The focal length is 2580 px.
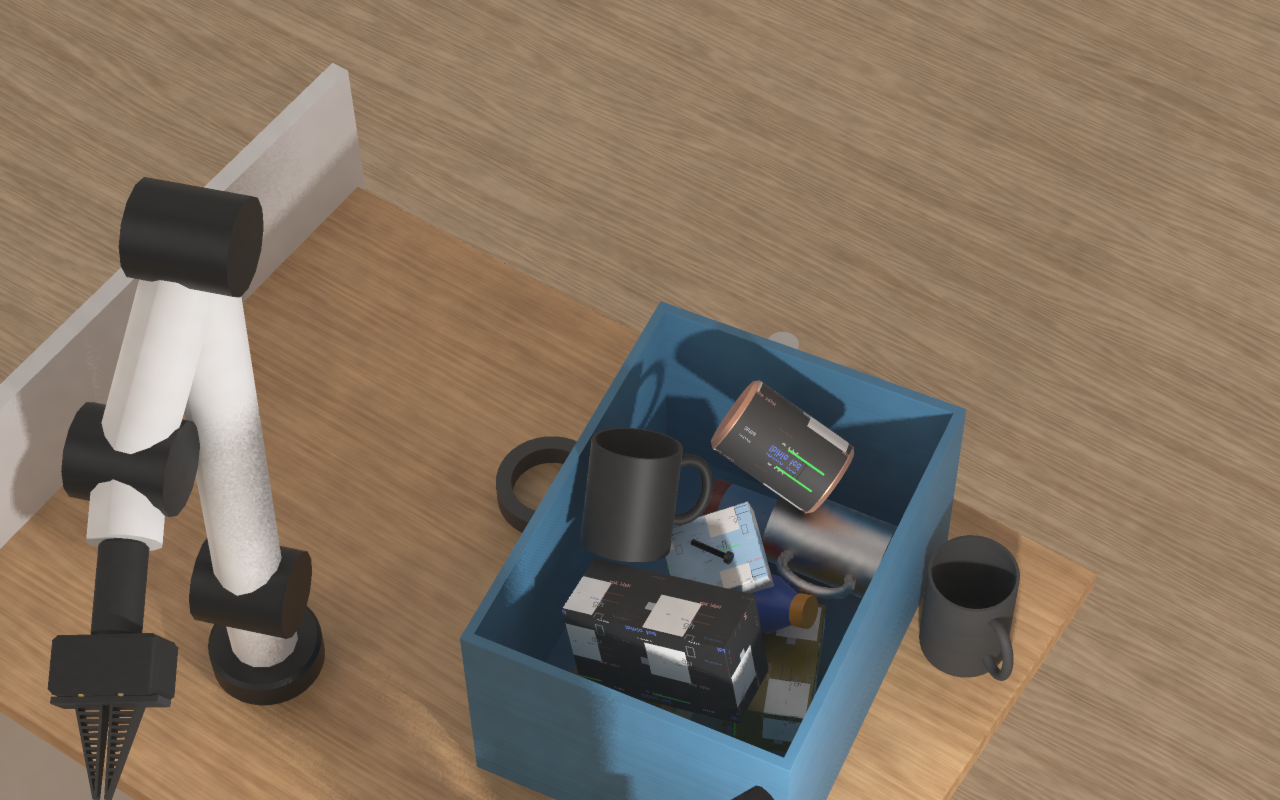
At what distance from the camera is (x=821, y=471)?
2.270 metres

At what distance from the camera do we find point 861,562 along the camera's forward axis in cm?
230.5

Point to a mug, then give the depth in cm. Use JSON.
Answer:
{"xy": [972, 586], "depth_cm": 240.2}

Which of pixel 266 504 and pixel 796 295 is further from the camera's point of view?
pixel 796 295

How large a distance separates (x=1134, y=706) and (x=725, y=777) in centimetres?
139.5

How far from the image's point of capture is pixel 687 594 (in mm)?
2215

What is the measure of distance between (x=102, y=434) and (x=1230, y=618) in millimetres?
1893

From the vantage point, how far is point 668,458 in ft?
7.303

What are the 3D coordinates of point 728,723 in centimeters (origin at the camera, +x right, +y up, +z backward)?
(7.9, -29.0, -230.9)

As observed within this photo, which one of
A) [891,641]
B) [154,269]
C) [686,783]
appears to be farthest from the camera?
[891,641]

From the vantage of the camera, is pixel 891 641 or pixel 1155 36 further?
pixel 1155 36

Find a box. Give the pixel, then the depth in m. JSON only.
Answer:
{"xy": [667, 639], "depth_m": 2.187}

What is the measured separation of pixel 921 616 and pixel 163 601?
0.717m

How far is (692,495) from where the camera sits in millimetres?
2506

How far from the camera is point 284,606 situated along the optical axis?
2.265 metres

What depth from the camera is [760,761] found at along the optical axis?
2088mm

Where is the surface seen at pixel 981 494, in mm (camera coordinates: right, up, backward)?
(478, -132, -3608)

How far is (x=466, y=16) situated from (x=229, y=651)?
2.016 m

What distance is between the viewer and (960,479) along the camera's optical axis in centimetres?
362.4
